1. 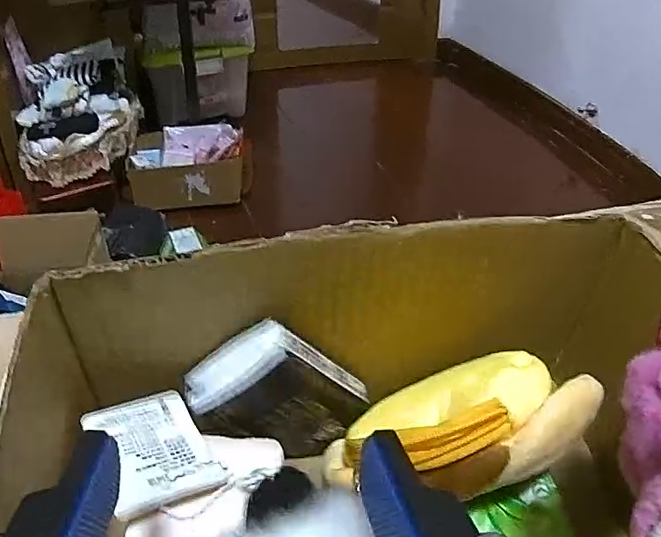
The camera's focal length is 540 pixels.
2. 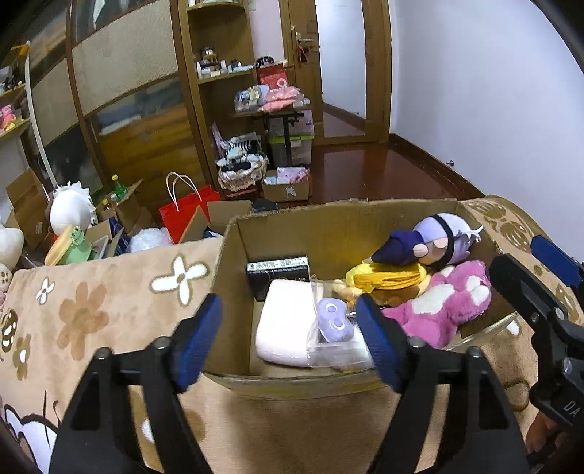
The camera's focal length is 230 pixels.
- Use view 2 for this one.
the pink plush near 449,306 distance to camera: 0.135 meters
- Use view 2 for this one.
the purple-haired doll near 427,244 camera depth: 0.171 meters
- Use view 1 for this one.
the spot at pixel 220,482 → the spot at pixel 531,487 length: 0.121 meters
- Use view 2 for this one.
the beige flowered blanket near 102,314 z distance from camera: 0.245 meters
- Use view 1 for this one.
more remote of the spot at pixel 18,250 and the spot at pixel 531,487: The spot at pixel 18,250
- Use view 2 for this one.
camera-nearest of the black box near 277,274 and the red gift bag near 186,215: The black box
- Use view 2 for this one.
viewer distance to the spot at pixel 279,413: 0.162 meters
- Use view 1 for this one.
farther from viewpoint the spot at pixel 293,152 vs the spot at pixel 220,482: The spot at pixel 293,152
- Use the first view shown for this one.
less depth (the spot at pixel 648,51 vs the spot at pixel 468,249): The spot at pixel 468,249
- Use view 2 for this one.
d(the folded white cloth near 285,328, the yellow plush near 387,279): 0.097 meters
